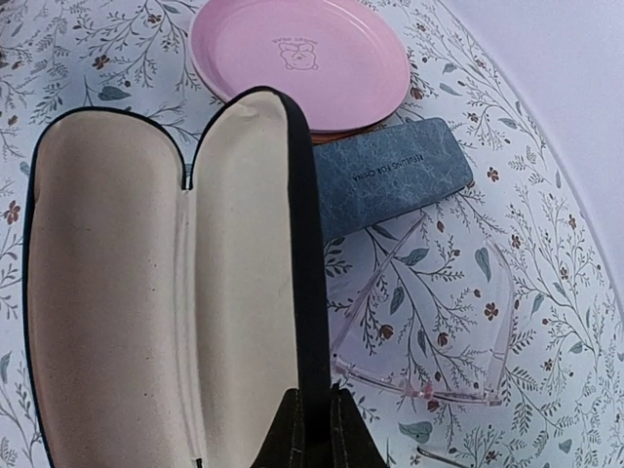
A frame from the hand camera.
> 18 inches — is the spot at pixel (486, 363) closer than that to the camera?
Yes
> Calculate the distance from the spot at pixel (486, 363) to the spot at pixel (513, 16). Give it in inches. Tell me briefly.
17.2 inches
> Looking at this photo, would you say the spot at pixel (58, 144) is nearer to the camera than the spot at pixel (514, 314)?
Yes
> Give the 3D distance separating the spot at pixel (244, 281) and the spot at pixel (591, 350). Give it in inches. Tell me briefly.
16.7 inches or so.
> From this vantage point, how far off is the spot at pixel (421, 447) in inches? Tell me briefly.
8.8 inches from the camera.
> Please tell me the depth of the spot at pixel (591, 350) as seen from the camera. Give it in inches. Tell me briefly.
11.4 inches or so.
> I'm wondering how far the spot at pixel (514, 314) is from the spot at pixel (58, 144). Give it in inches. Tell me briefly.
Approximately 13.9 inches.
